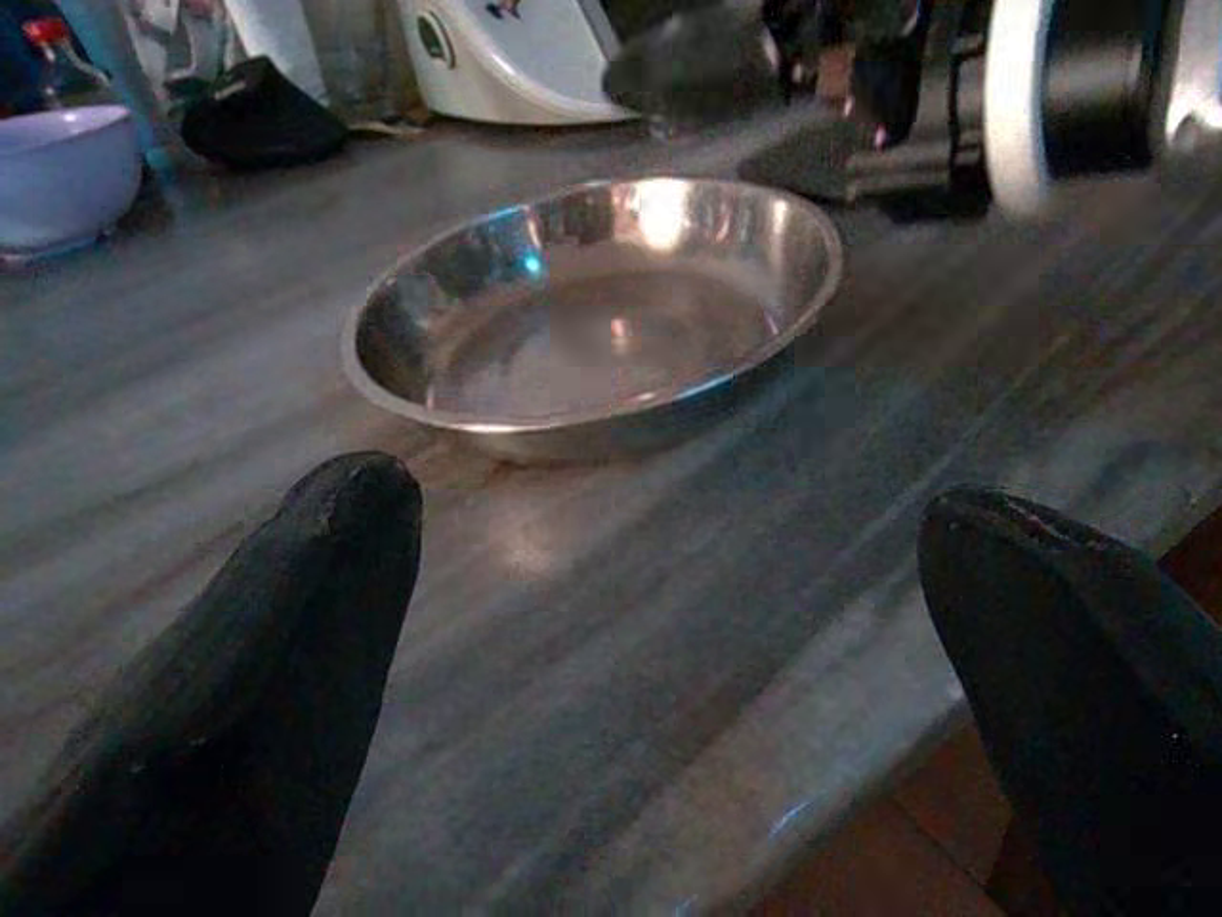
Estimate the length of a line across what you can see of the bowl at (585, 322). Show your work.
Real size ≈ 14.4 cm
Edges: (347, 372), (841, 269)
Size in pixels = sqrt((841 - 347)^2 + (372 - 269)^2) = 505 px
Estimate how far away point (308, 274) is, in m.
0.362
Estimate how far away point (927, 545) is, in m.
0.102
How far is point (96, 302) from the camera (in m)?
0.374
